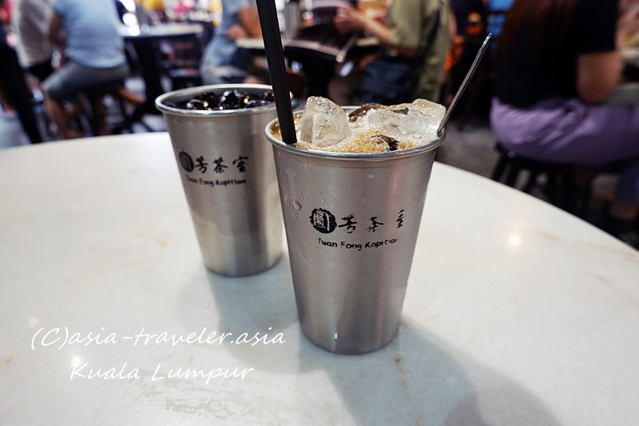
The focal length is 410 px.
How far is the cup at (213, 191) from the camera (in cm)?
29.4
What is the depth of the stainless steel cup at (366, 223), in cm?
22.8
